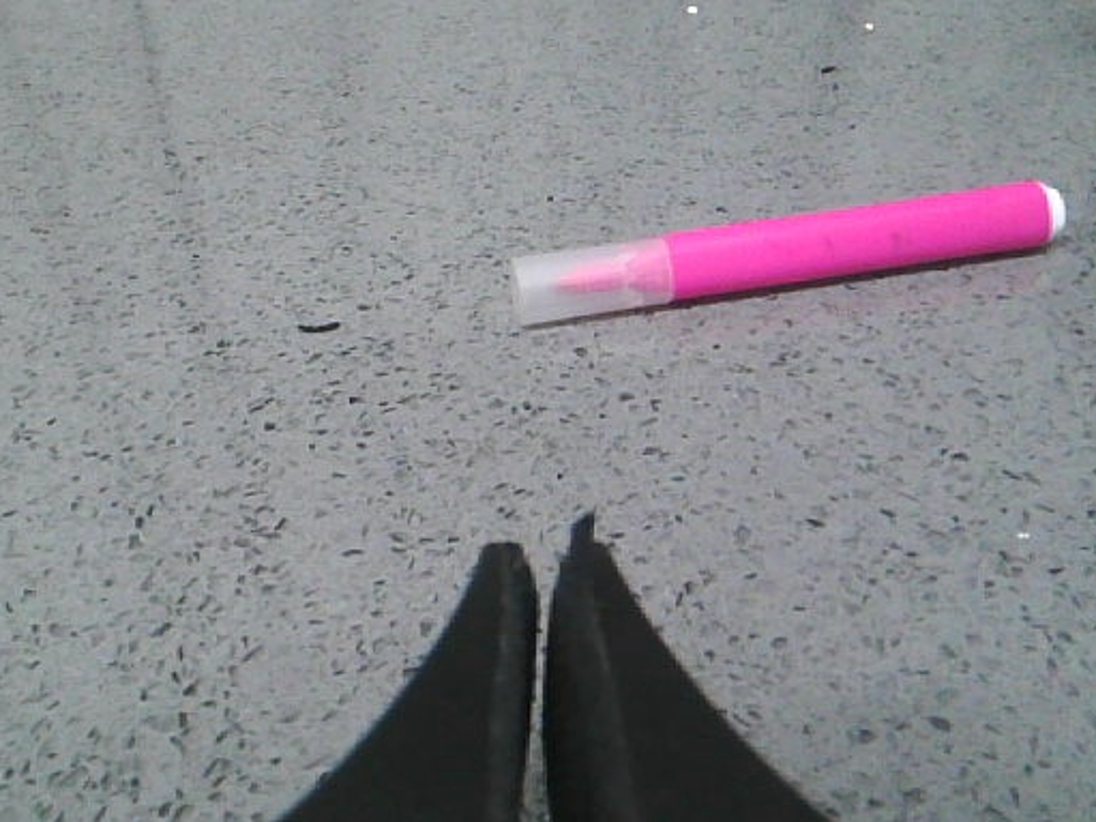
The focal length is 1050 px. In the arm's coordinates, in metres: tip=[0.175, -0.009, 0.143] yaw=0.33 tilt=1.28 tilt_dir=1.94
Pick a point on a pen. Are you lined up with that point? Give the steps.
Pen: pixel (801, 252)
Where the gripper would land if lowered straight down: (568, 820)
Error right in the picture ≈ 0.055 m
Error up in the picture ≈ 0.124 m
Picture right, in the arm's axes = (cos(yaw), sin(yaw)) = (cos(0.33), sin(0.33)) = (0.946, 0.324)
Picture up, in the arm's axes = (-sin(yaw), cos(yaw)) = (-0.324, 0.946)
Move = error right * picture right + error up * picture up = 0.055 * (0.946, 0.324) + 0.124 * (-0.324, 0.946) = (0.012, 0.135) m
New position = tip + move = (0.175, -0.009) + (0.012, 0.135) = (0.187, 0.126) m
Distance to move = sqrt(0.012^2 + 0.135^2) = 0.136 m
Lined up (within 0.02 m)? 0.136 >= 0.02, so no
